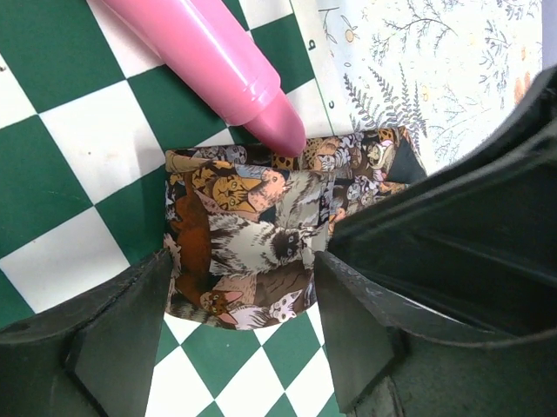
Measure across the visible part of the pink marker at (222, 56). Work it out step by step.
Actual size ≈ 3.0 cm
Endpoints: (191, 87), (246, 33)
Apparent size = √((246 - 191)² + (87 - 33)²) = 77 px
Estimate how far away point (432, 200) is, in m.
0.131
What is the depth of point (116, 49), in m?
0.146
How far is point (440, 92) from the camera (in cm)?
33.0
